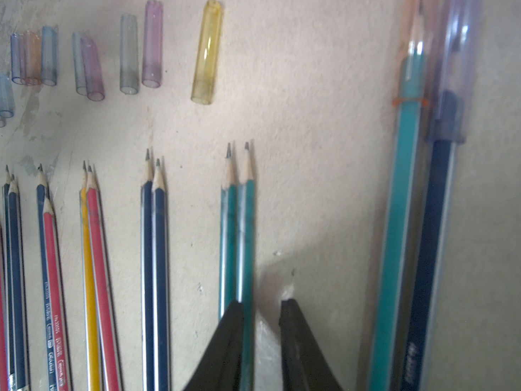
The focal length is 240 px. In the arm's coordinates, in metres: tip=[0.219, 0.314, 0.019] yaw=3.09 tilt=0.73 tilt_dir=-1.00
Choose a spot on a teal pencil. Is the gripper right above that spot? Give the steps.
Teal pencil: at (402, 210)
Going straight down, the gripper lands at: (272, 311)
Gap right in the picture ≈ 0.050 m
Gap up in the picture ≈ 0.040 m
Picture right, in the arm's axes = (cos(yaw), sin(yaw)) = (cos(3.09), sin(3.09)) = (-0.999, 0.052)
Picture up, in the arm's axes = (-sin(yaw), cos(yaw)) = (-0.052, -0.999)
Move = gap right * picture right + gap up * picture up = 0.050 * (-0.999, 0.052) + 0.040 * (-0.052, -0.999) = (-0.052, -0.037) m
New position = tip + move = (0.219, 0.314) + (-0.052, -0.037) = (0.167, 0.277) m
Distance to move = sqrt((-0.052)^2 + (-0.037)^2) = 0.064 m
Lined up (within 0.02 m)? 0.064 >= 0.02, so no
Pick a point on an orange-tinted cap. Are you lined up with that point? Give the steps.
Orange-tinted cap: at (418, 26)
Going straight down, the gripper lands at: (272, 311)
Gap right in the picture ≈ 0.057 m
Gap up in the picture ≈ 0.100 m
Picture right, in the arm's axes = (cos(yaw), sin(yaw)) = (cos(3.09), sin(3.09)) = (-0.999, 0.052)
Picture up, in the arm's axes = (-sin(yaw), cos(yaw)) = (-0.052, -0.999)
Move = gap right * picture right + gap up * picture up = 0.057 * (-0.999, 0.052) + 0.100 * (-0.052, -0.999) = (-0.062, -0.097) m
New position = tip + move = (0.219, 0.314) + (-0.062, -0.097) = (0.157, 0.217) m
Distance to move = sqrt((-0.062)^2 + (-0.097)^2) = 0.115 m
Lined up (within 0.02 m)? 0.115 >= 0.02, so no
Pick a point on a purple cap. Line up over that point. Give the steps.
Purple cap: at (456, 63)
Going straight down, the gripper lands at: (272, 311)
Gap right in the picture ≈ 0.067 m
Gap up in the picture ≈ 0.084 m
Picture right, in the arm's axes = (cos(yaw), sin(yaw)) = (cos(3.09), sin(3.09)) = (-0.999, 0.052)
Picture up, in the arm's axes = (-sin(yaw), cos(yaw)) = (-0.052, -0.999)
Move = gap right * picture right + gap up * picture up = 0.067 * (-0.999, 0.052) + 0.084 * (-0.052, -0.999) = (-0.071, -0.080) m
New position = tip + move = (0.219, 0.314) + (-0.071, -0.080) = (0.148, 0.234) m
Distance to move = sqrt((-0.071)^2 + (-0.080)^2) = 0.107 m
Lined up before moving (within 0.02 m)? 0.107 >= 0.02, so no
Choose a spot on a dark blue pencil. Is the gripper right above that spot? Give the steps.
Dark blue pencil: at (430, 229)
Going straight down, the gripper lands at: (272, 311)
Gap right in the picture ≈ 0.057 m
Gap up in the picture ≈ 0.035 m
Picture right, in the arm's axes = (cos(yaw), sin(yaw)) = (cos(3.09), sin(3.09)) = (-0.999, 0.052)
Picture up, in the arm's axes = (-sin(yaw), cos(yaw)) = (-0.052, -0.999)
Move = gap right * picture right + gap up * picture up = 0.057 * (-0.999, 0.052) + 0.035 * (-0.052, -0.999) = (-0.059, -0.032) m
New position = tip + move = (0.219, 0.314) + (-0.059, -0.032) = (0.160, 0.282) m
Distance to move = sqrt((-0.059)^2 + (-0.032)^2) = 0.067 m
Lined up (within 0.02 m)? 0.067 >= 0.02, so no
